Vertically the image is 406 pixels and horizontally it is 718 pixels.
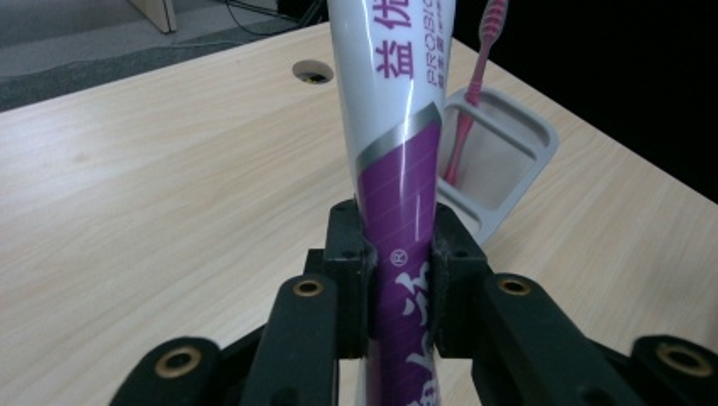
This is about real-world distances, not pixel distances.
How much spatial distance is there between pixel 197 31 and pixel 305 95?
1.398 metres

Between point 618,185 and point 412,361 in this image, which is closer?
point 412,361

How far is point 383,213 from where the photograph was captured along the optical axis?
0.271ft

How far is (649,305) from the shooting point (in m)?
0.321

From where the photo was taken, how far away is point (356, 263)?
0.244ft

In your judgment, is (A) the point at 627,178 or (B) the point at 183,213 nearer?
(B) the point at 183,213

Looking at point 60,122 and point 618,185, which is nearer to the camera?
point 60,122

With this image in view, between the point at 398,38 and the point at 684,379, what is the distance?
76mm

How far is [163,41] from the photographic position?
56.33 inches

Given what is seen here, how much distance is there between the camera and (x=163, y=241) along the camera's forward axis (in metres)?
0.266

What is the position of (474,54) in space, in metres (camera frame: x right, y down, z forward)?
(0.172, -0.215, 0.534)

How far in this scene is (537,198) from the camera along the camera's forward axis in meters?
0.376

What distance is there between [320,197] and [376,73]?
0.806ft

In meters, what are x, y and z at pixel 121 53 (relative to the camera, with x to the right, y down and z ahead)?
(-0.872, -0.551, 1.342)

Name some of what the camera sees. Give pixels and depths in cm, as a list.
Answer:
- tube (395, 144): 8.0 cm

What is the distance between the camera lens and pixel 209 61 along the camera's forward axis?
1.337 feet

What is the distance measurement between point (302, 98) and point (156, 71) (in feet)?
0.501

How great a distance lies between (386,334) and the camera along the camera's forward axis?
8.4 cm
